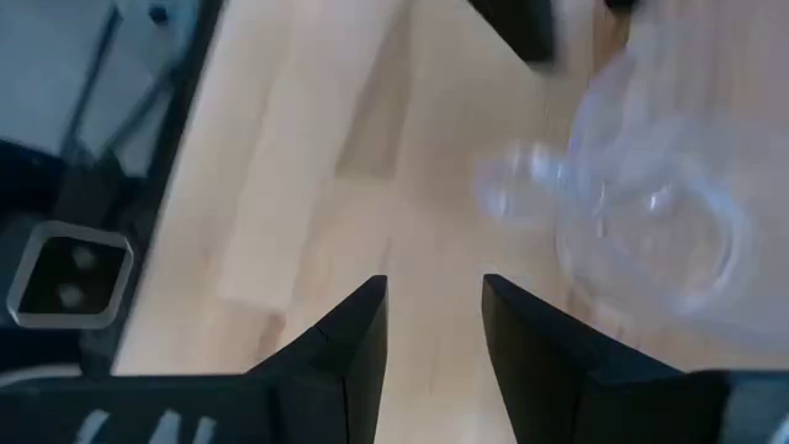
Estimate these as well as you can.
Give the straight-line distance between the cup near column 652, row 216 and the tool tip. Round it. Right now, the cup near column 652, row 216 is 4 inches from the gripper tips.
